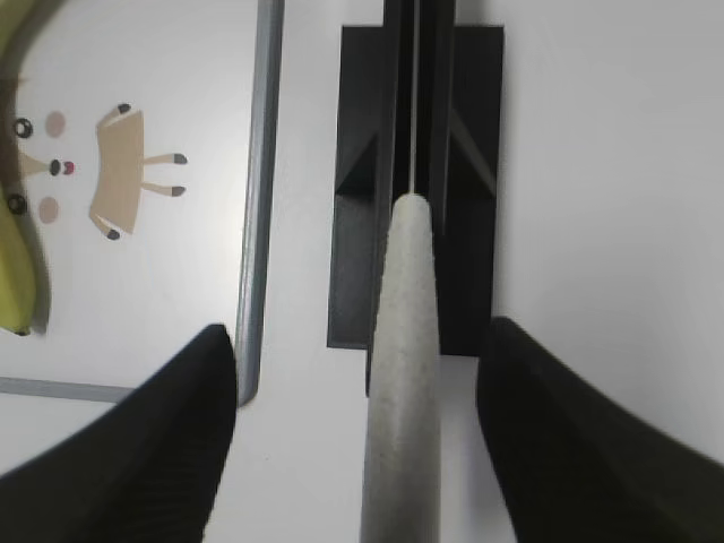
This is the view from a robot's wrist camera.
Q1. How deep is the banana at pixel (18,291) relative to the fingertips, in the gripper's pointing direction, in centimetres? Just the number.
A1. 13.5

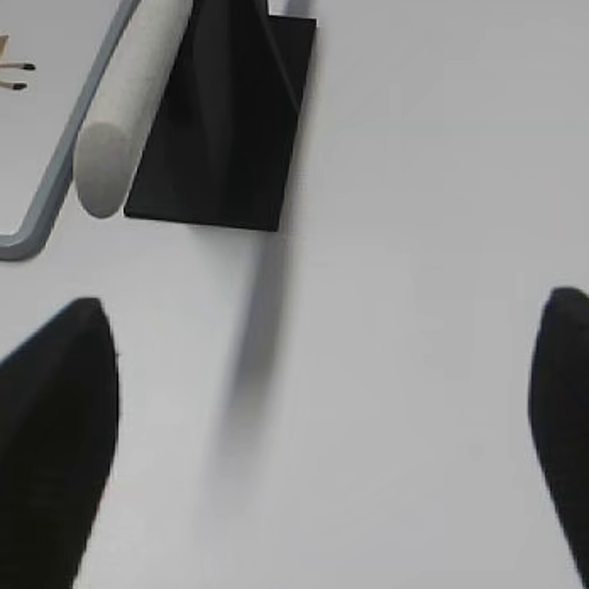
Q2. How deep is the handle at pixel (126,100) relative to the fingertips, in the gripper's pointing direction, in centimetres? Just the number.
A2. 15.0

